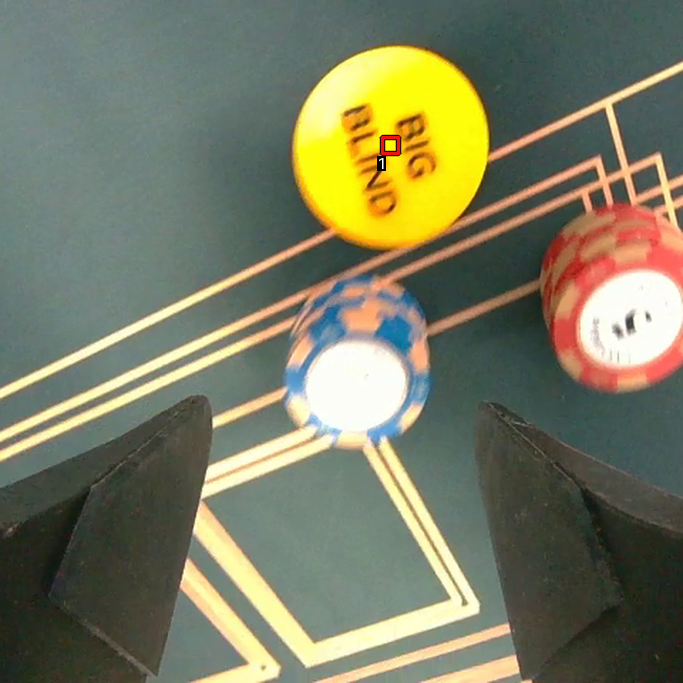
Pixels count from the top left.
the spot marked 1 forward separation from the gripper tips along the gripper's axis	45 mm
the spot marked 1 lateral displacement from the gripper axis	12 mm to the right
